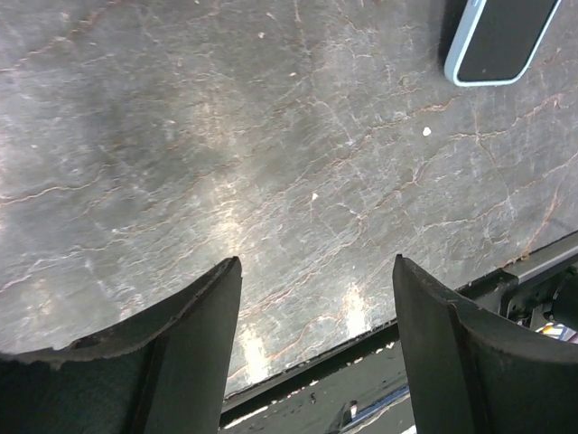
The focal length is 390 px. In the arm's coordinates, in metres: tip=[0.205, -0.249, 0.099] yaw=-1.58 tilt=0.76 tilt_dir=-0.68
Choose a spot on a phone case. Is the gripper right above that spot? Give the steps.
Phone case: pixel (471, 18)
Spot straight below the gripper: (237, 209)
Offset right in the image ≈ 0.153 m
Offset up in the image ≈ 0.109 m
Image right, in the arm's axes = (cos(yaw), sin(yaw)) = (cos(-1.58), sin(-1.58)) = (-0.009, -1.000)
Image up, in the arm's axes = (-sin(yaw), cos(yaw)) = (1.000, -0.009)
Move = offset right × image right + offset up × image up = 0.153 × (-0.009, -1.000) + 0.109 × (1.000, -0.009) = (0.108, -0.154) m
Target = tip + move = (0.205, -0.249) + (0.108, -0.154) = (0.313, -0.403) m
Length of the move = √(0.108² + (-0.154)²) = 0.188 m
Lined up (within 0.02 m)? 0.188 ≥ 0.02, so no
